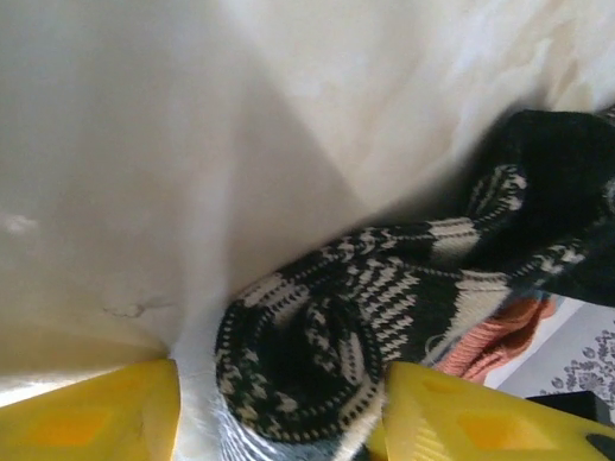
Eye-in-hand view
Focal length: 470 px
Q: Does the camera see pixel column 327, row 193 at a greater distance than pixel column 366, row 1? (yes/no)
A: yes
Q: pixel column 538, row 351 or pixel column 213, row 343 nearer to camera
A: pixel column 213, row 343
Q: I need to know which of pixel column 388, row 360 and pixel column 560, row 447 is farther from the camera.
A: pixel column 388, row 360
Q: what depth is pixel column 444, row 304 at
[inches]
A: 4.0
